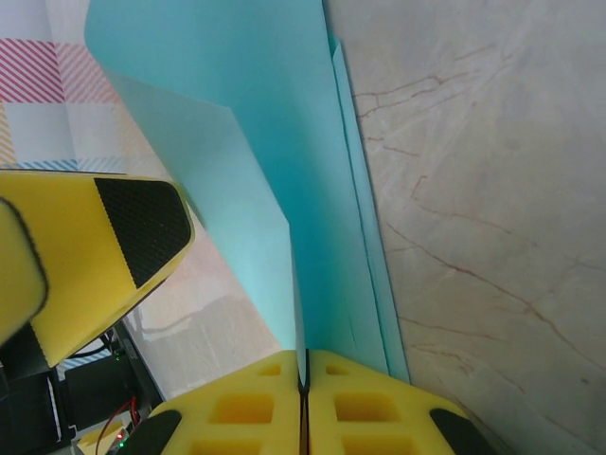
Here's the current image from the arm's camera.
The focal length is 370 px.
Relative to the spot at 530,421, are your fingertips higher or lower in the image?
Higher.
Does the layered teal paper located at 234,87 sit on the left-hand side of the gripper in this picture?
Yes.
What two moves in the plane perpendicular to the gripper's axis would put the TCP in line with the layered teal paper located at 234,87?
Left 19 mm; up 62 mm.
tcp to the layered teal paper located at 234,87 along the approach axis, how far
39 mm.
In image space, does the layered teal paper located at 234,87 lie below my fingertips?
No.
